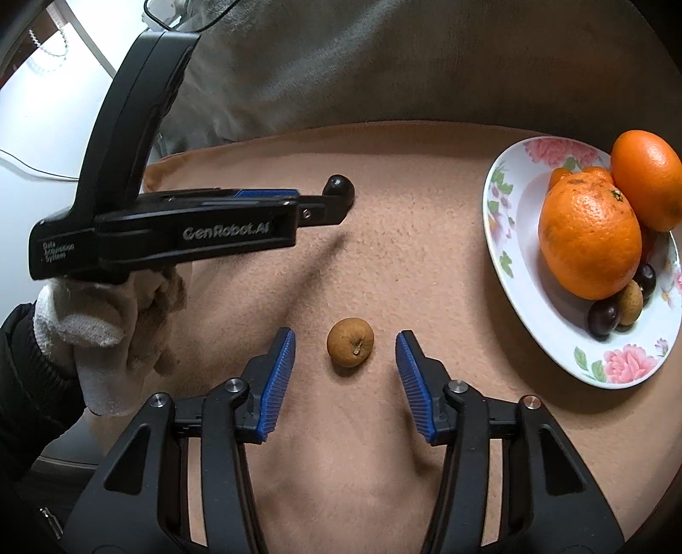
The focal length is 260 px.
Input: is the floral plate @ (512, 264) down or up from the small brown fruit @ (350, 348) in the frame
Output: up
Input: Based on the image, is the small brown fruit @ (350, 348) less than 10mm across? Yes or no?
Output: No.
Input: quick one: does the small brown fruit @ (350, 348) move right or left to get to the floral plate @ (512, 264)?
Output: right
